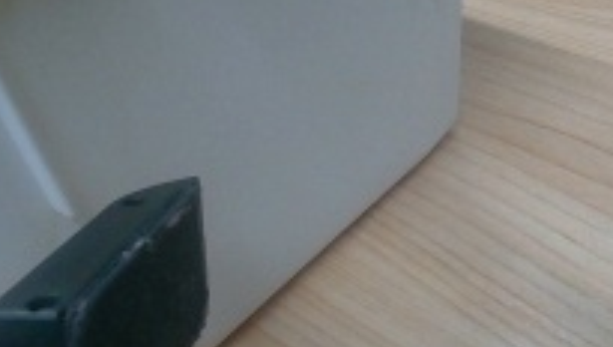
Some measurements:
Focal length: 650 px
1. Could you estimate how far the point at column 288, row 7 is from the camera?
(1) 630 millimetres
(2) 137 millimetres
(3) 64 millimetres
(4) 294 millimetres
2
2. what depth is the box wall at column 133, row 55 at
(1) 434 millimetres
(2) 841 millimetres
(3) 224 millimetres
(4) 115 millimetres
4
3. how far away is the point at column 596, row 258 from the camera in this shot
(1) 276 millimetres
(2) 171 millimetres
2
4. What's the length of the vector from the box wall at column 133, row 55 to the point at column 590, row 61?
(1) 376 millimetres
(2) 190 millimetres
2
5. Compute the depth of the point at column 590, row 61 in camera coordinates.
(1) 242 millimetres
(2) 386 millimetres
1
